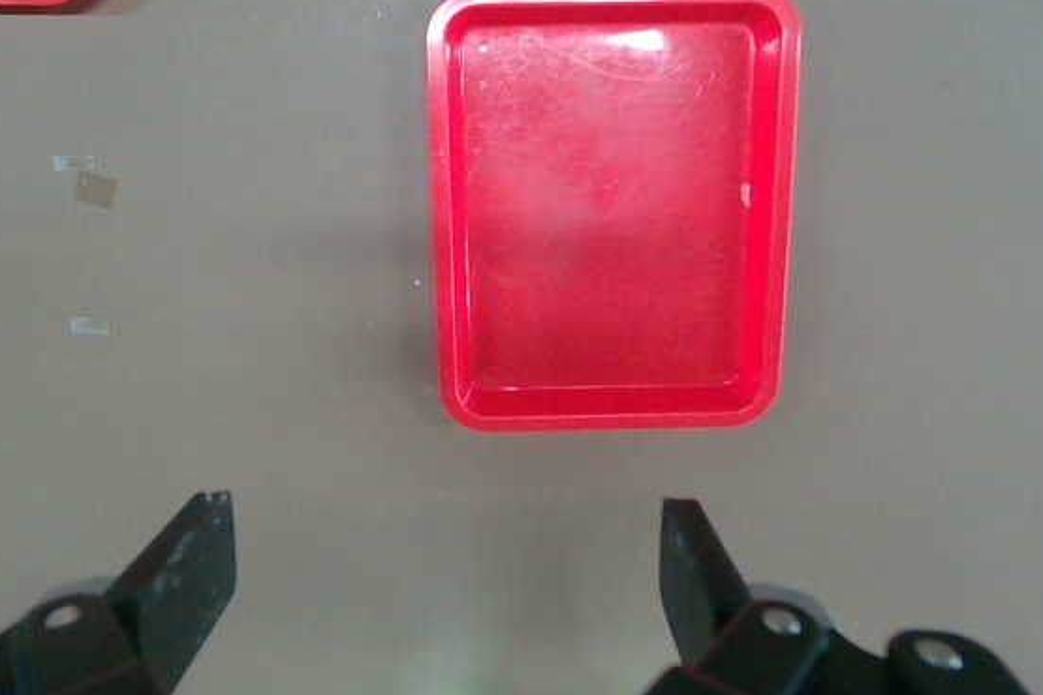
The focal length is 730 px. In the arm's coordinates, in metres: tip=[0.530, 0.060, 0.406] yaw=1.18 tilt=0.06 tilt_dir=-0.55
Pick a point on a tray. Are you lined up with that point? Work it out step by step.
Tray: pixel (613, 123)
Where the gripper would land: (488, 235)
Error right in the picture ≈ 0.096 m
Error up in the picture ≈ 0.085 m
Picture right, in the arm's axes = (cos(yaw), sin(yaw)) = (cos(1.18), sin(1.18)) = (0.381, 0.925)
Picture up, in the arm's axes = (-sin(yaw), cos(yaw)) = (-0.925, 0.381)
Move = error right × picture right + error up × picture up = 0.096 × (0.381, 0.925) + 0.085 × (-0.925, 0.381) = (-0.042, 0.121) m
Goal = tip + move = (0.530, 0.060) + (-0.042, 0.121) = (0.488, 0.181) m
Distance to move = √((-0.042)² + 0.121²) = 0.128 m
Lined up (within 0.02 m)? 0.128 ≥ 0.02, so no
